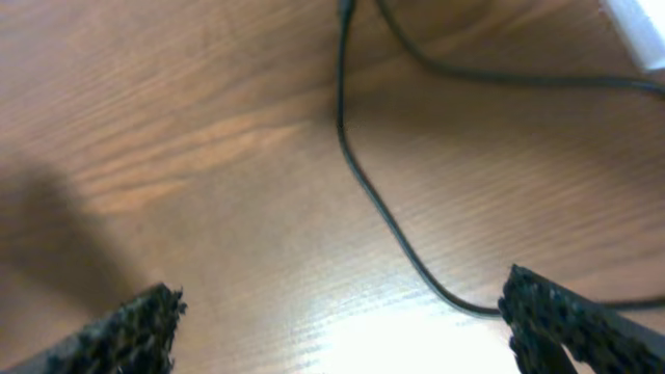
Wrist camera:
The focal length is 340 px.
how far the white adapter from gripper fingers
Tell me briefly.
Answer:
23.3 centimetres away.
